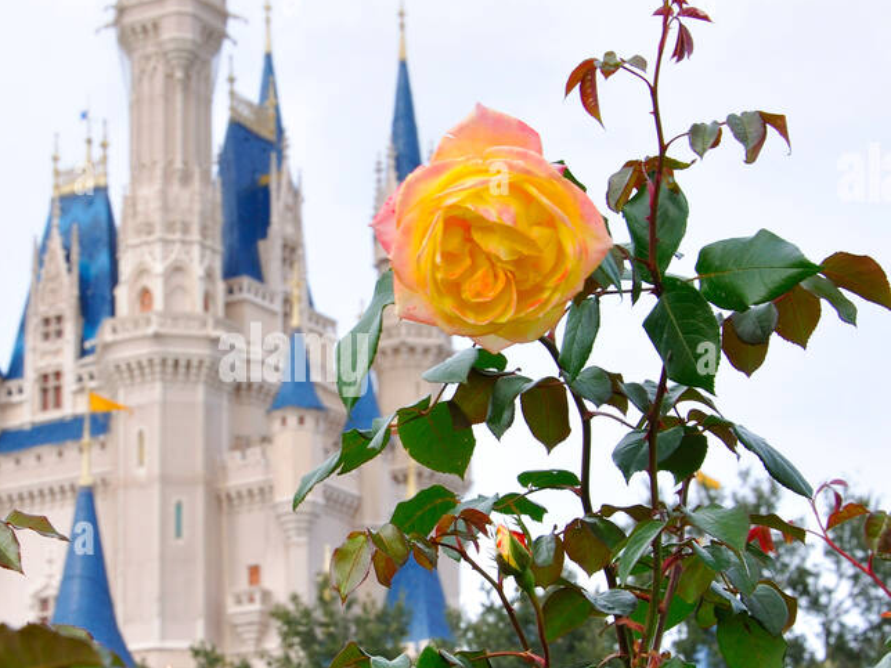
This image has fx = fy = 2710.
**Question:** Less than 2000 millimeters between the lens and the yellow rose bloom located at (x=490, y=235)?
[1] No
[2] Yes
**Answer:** 2

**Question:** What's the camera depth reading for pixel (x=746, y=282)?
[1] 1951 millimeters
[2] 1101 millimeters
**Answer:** 2

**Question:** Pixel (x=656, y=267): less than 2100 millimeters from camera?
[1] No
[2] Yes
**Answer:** 2

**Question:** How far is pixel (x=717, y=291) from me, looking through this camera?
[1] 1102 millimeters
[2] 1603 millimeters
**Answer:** 1

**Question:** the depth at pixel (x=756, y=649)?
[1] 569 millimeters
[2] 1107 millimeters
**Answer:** 2

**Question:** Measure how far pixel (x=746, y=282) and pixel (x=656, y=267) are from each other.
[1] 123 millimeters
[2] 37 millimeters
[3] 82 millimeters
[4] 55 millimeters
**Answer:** 2

